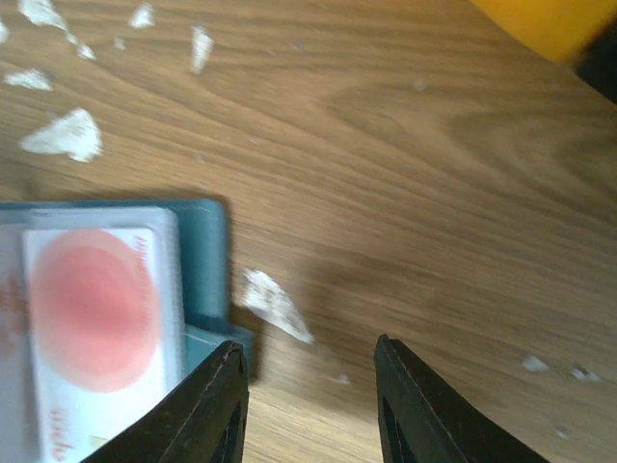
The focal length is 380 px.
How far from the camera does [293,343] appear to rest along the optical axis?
4.75 inches

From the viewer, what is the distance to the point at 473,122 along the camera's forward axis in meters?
0.106

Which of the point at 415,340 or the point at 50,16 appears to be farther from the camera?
the point at 50,16

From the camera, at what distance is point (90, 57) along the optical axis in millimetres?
132

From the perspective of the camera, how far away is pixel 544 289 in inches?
4.10

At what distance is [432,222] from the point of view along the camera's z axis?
110 mm

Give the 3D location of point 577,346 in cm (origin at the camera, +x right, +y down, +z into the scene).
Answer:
(7.4, 3.1, 10.3)

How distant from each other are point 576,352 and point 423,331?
0.134ft

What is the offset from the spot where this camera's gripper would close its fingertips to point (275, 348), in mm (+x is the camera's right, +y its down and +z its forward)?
(-12, 5, 26)

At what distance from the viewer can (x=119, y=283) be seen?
0.122m

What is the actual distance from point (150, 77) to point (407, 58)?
84 mm

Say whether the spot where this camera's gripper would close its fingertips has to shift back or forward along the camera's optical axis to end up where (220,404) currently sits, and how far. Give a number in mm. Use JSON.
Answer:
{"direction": "back", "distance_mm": 20}

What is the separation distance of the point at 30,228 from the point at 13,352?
44 millimetres

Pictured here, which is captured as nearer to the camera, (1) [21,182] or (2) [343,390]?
(2) [343,390]

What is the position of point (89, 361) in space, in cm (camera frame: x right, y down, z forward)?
(-7.7, 4.4, 13.0)

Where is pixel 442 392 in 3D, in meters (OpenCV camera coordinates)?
(0.023, 0.028, 0.066)

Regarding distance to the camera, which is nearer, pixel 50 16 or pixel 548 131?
pixel 548 131

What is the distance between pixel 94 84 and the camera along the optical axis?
0.132 meters

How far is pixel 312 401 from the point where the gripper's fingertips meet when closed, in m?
0.032

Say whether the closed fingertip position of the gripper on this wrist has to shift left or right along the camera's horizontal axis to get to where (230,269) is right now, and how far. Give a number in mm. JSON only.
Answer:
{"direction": "left", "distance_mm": 26}

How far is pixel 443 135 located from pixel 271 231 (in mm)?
59

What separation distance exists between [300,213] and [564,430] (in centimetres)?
9.8

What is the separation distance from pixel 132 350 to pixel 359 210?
88mm

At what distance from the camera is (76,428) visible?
13.5cm

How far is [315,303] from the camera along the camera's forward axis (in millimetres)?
118
